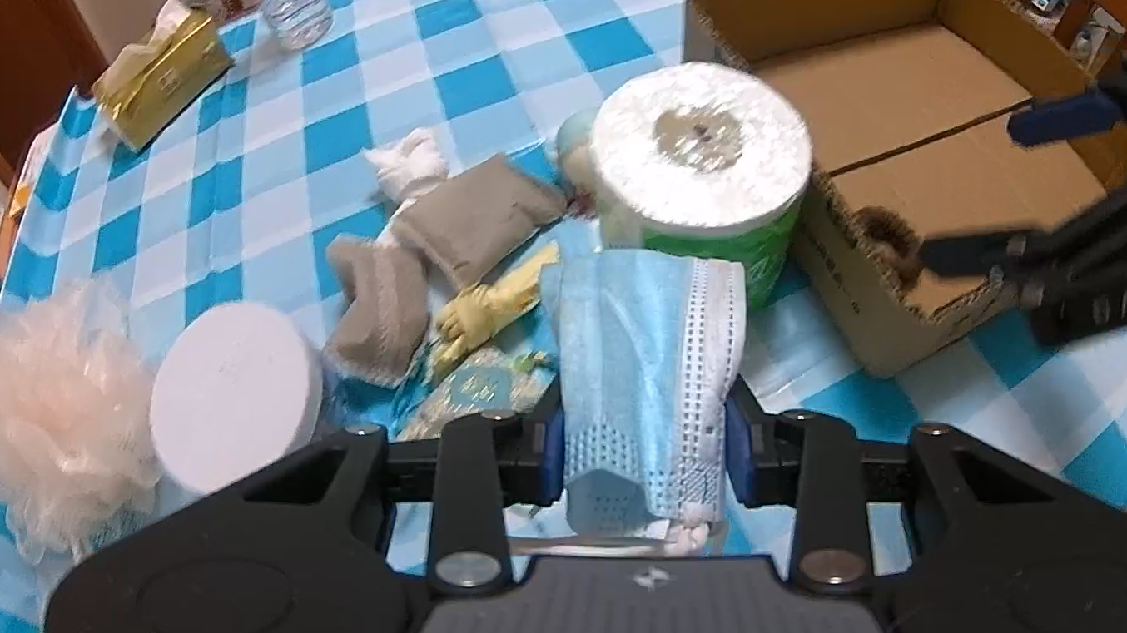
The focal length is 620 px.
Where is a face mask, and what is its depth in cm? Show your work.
Position in the image: (650, 332)
Edges: (561, 399), (733, 379)
Size in the image = √((733 − 561)² + (399 − 379)²) = 173 px
True size ≈ 3.5 cm
Depth = focal length × true size ÷ size in the image = 620 × 3.5 ÷ 173 = 12.5 cm
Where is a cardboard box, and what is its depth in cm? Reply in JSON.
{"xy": [905, 61], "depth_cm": 42.3}
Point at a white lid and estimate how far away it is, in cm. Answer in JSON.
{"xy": [234, 403], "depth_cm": 21.6}
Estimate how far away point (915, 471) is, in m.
0.086
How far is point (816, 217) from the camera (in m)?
0.292
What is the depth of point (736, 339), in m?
0.130
